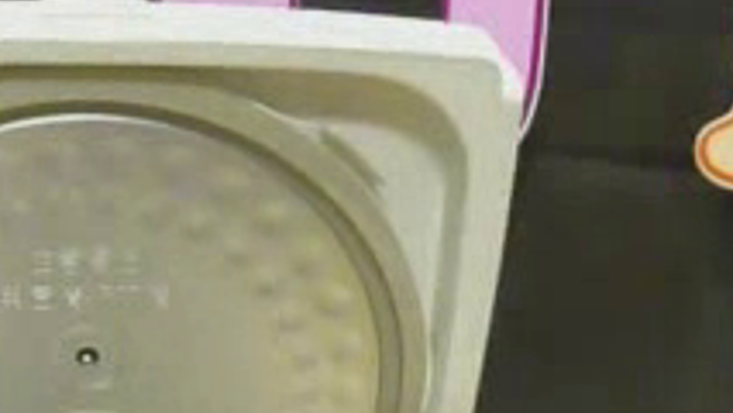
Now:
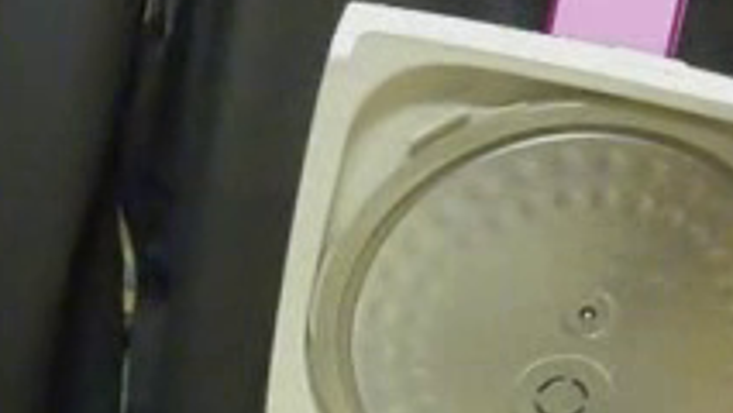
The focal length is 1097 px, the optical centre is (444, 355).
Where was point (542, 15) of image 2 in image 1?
out of view
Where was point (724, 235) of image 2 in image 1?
[242, 218]
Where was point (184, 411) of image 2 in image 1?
out of view
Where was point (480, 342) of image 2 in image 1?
out of view
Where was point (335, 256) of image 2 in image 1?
out of view
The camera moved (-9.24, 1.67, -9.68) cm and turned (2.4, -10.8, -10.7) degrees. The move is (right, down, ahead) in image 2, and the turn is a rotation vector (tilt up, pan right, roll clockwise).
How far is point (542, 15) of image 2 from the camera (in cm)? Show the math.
Same point in image 1: out of view, so can't triangulate
Depth ~ 78.9 cm
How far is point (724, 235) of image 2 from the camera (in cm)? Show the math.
Same point in image 1: (242, 218)
Lens distortion: too large to triangulate
Depth ~ 38.2 cm
